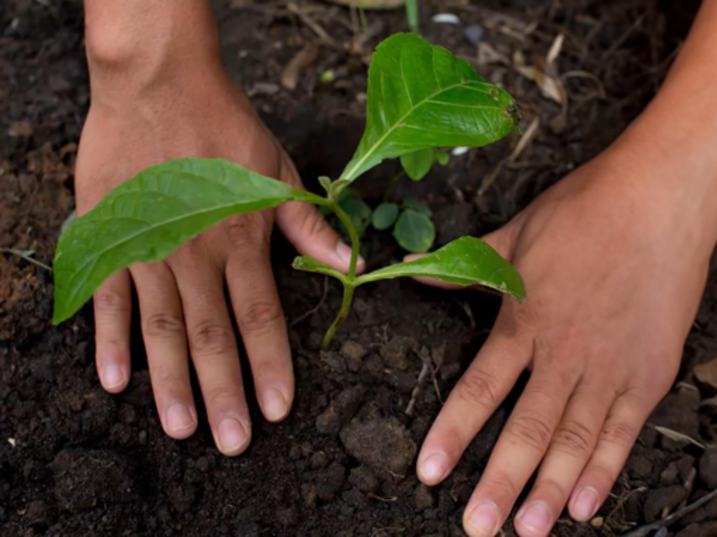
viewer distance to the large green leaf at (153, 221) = 43.8 centimeters
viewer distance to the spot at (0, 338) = 58.6 centimeters
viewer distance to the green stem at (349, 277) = 51.6 centimeters
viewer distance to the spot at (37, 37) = 74.1 centimeters
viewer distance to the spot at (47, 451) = 54.9 centimeters
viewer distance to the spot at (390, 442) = 55.7 centimeters
